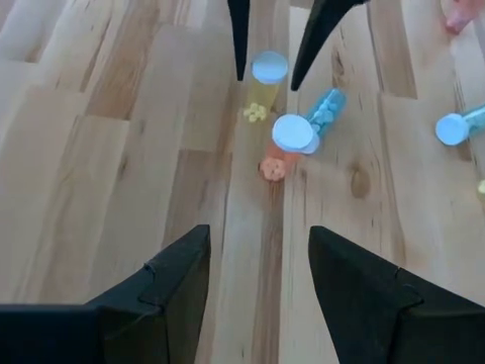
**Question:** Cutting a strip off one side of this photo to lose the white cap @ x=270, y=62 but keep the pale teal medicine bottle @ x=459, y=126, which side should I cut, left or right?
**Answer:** left

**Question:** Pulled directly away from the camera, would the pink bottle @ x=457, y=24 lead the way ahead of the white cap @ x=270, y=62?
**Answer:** yes

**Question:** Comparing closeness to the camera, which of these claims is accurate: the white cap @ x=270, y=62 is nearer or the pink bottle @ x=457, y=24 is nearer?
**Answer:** the white cap is nearer

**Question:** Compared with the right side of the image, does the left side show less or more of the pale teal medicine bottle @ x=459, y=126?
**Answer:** less

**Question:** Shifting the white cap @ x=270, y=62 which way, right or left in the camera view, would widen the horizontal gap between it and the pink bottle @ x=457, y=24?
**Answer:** left

